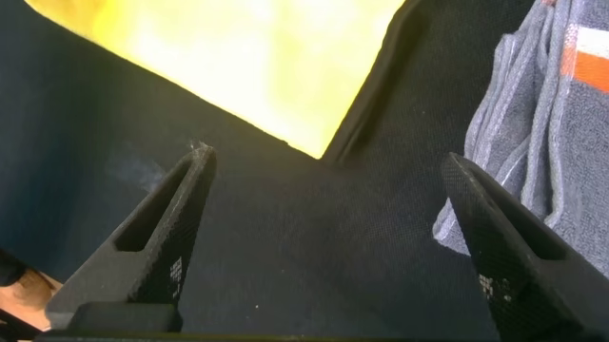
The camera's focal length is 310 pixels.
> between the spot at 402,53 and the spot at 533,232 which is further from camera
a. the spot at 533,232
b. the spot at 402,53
b
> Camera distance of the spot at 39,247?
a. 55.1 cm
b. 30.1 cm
b
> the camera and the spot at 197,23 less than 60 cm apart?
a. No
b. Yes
b
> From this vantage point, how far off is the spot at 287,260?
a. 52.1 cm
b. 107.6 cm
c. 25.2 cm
c
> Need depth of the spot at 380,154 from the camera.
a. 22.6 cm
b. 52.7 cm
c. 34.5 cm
a
